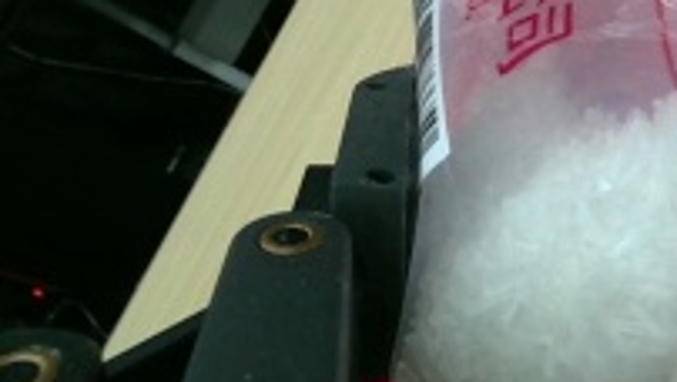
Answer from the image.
How big is the depth gap between the surface at (209, 21) and the surface at (511, 189)?
Options: 93.6 inches | 39.0 inches | 144.9 inches | 60.4 inches

60.4 inches

Note to self: check how much farther the surface at (226, 1) is from the camera than the surface at (266, 330).
Options: 134.8 inches | 90.6 inches | 41.0 inches | 60.9 inches

60.9 inches

Determine the distance from the surface at (534, 279) to the surface at (541, 179). Report lengths in inches.

0.4 inches

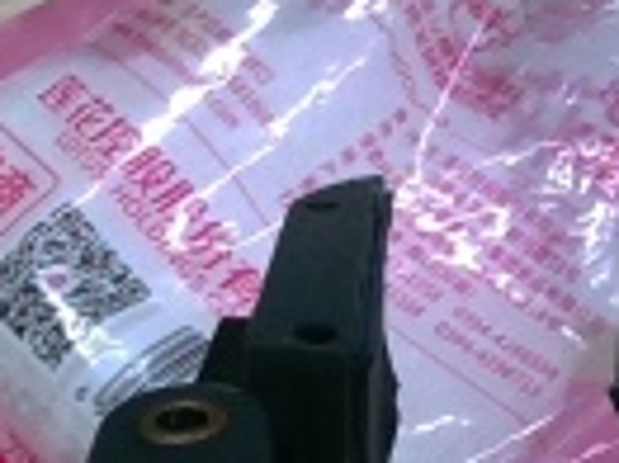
Determine the distance from the surface at (285, 158) to the surface at (7, 73).
Options: 2.3 inches | 1.4 inches | 3.8 inches

2.3 inches

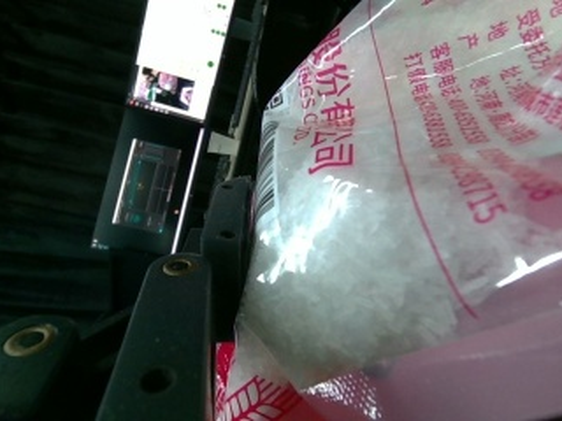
Determine the distance from the surface at (60, 151) to the surface at (262, 97).
Options: 57.7 inches | 39.4 inches | 84.6 inches | 123.9 inches

57.7 inches

